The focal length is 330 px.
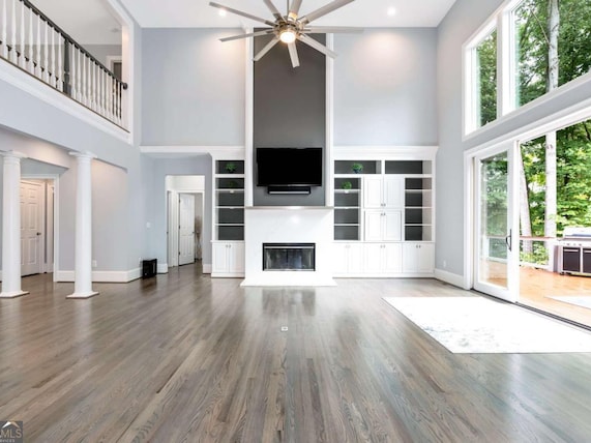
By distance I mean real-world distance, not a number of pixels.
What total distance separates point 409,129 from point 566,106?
144 inches

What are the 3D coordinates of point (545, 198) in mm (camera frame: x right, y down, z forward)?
(6714, -625, 9112)

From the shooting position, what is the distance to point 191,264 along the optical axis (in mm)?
9811

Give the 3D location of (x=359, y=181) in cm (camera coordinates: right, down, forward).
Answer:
(144, -90, 758)

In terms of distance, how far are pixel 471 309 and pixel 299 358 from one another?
295cm

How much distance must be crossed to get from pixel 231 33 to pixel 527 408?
8.12 meters

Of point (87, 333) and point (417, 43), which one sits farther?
point (417, 43)

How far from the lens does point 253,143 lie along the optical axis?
6.99m

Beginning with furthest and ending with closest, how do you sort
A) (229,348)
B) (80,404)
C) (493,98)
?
(493,98) > (229,348) > (80,404)

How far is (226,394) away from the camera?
2.20 m

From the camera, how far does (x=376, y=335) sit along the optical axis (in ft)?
11.4

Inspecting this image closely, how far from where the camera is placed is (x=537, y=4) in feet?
15.4

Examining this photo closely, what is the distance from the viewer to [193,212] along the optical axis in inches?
416

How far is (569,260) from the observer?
300 inches

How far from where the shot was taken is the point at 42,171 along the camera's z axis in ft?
23.4

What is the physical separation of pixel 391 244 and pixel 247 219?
320 centimetres

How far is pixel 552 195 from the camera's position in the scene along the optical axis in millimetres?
8893

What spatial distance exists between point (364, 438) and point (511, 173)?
15.4ft

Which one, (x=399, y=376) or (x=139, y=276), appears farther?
(x=139, y=276)

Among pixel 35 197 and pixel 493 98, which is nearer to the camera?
pixel 493 98

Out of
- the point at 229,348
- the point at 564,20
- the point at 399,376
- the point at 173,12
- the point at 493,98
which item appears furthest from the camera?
the point at 173,12

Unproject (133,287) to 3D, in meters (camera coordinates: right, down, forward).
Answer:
(-3.05, 1.23, 6.16)

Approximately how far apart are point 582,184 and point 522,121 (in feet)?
20.1
